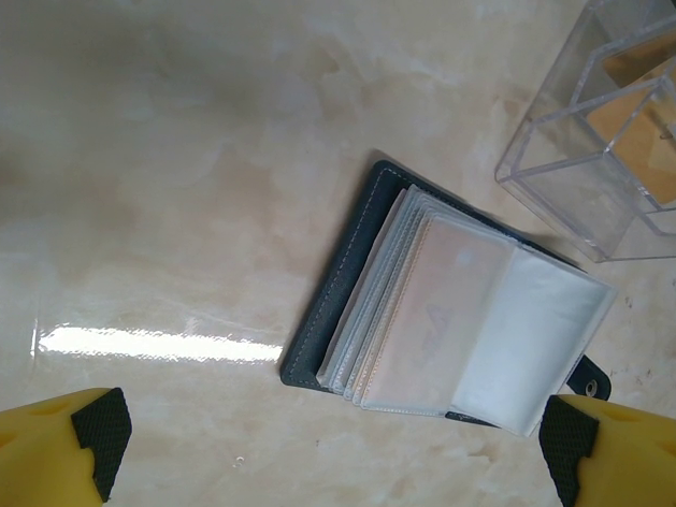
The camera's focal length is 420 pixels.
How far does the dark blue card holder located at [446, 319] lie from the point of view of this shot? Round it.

The dark blue card holder located at [446, 319] sits about 20cm away.

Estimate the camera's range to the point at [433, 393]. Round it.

Around 21cm.

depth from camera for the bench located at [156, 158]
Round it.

Close to 14cm.

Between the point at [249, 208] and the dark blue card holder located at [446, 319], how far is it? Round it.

Estimated: 10cm.

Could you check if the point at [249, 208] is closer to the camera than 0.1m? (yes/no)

no

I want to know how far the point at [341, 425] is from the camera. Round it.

Roughly 21cm from the viewpoint.

